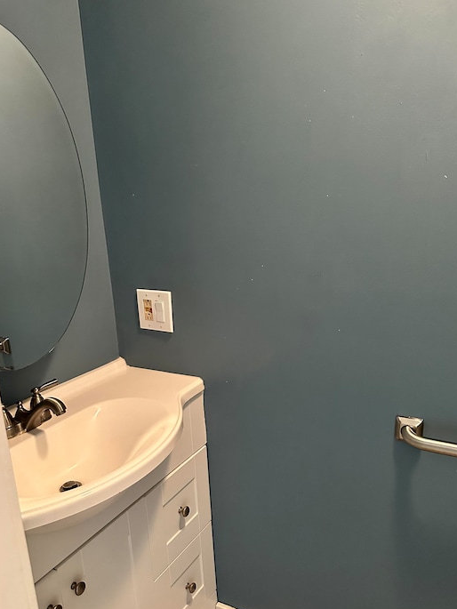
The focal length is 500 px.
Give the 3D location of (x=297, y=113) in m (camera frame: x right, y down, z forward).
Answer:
(0.16, -0.44, 1.17)

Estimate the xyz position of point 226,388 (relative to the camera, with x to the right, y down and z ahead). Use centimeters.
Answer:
(-1, 24, 143)

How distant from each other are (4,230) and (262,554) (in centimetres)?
118

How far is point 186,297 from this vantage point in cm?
144

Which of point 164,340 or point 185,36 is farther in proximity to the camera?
point 164,340

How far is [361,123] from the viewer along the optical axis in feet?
3.62

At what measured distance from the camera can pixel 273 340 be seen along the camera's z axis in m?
1.32

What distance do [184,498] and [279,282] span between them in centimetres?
68

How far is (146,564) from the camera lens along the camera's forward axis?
1264mm

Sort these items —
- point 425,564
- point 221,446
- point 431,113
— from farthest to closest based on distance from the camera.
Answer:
point 221,446 → point 425,564 → point 431,113

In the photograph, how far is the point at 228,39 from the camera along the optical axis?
1.23 metres

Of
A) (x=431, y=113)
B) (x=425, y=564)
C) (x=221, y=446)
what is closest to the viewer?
(x=431, y=113)

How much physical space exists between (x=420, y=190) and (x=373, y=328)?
33 centimetres

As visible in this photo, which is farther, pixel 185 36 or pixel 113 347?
pixel 113 347

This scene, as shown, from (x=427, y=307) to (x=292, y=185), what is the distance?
1.40 feet

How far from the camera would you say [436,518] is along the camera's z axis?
1.18 m

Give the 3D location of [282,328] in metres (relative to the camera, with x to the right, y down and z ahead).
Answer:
(0.14, 0.06, 1.30)

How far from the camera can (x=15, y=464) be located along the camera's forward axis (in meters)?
1.12

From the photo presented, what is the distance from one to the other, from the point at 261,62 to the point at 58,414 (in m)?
0.97

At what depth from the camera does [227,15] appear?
4.00 ft

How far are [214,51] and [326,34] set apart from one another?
291 mm

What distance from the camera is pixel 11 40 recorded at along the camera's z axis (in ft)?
4.06

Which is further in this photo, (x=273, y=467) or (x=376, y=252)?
(x=273, y=467)
